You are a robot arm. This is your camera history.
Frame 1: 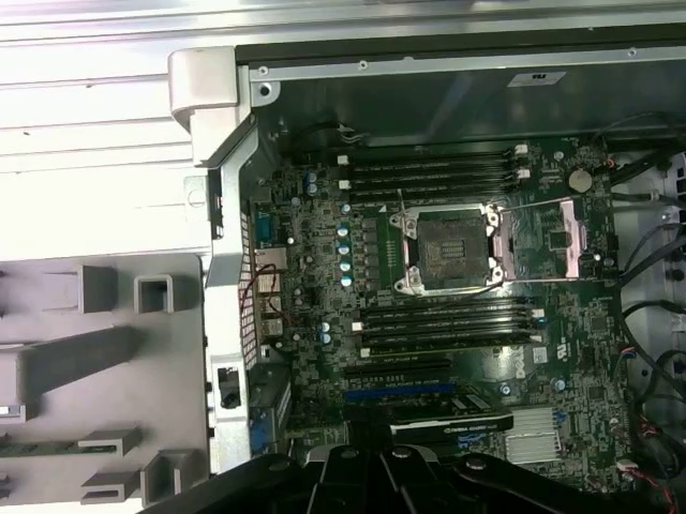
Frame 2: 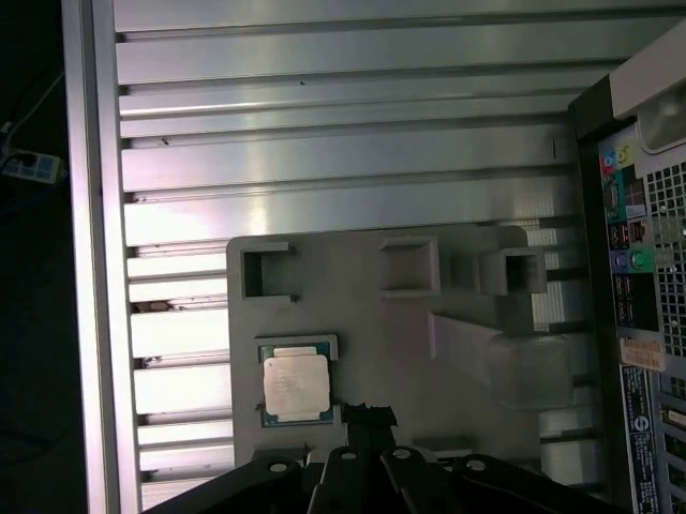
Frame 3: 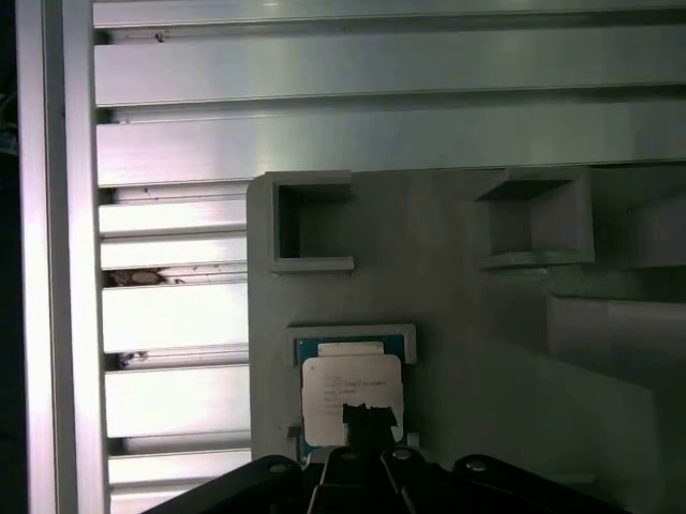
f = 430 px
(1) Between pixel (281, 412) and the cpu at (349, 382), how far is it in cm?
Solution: 3.8 centimetres.
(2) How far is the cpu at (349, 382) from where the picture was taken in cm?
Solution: 18.2 centimetres.
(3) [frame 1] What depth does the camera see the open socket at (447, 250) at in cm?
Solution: 35.8 centimetres.
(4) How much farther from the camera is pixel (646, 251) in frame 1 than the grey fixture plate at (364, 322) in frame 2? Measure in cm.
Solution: 7.7 centimetres.
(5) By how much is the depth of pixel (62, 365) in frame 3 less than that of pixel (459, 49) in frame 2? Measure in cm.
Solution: 11.8 centimetres.
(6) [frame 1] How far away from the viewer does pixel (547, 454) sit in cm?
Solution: 35.3 centimetres.
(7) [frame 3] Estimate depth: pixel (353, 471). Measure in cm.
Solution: 10.1 centimetres.
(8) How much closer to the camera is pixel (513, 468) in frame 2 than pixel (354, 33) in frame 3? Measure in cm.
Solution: 10.5 centimetres.
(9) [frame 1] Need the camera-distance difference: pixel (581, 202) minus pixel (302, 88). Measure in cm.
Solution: 13.7 centimetres.
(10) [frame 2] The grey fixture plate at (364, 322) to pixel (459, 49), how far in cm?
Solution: 21.7 centimetres.
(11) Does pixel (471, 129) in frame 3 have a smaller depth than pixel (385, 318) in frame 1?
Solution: Yep.
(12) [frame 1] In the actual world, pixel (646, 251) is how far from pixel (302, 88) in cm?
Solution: 34.2 centimetres.
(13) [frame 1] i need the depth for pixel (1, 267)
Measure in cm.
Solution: 36.4 centimetres.
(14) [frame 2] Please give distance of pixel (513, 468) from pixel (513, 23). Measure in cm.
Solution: 33.0 centimetres.
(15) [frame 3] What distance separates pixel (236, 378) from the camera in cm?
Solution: 20.1 centimetres.
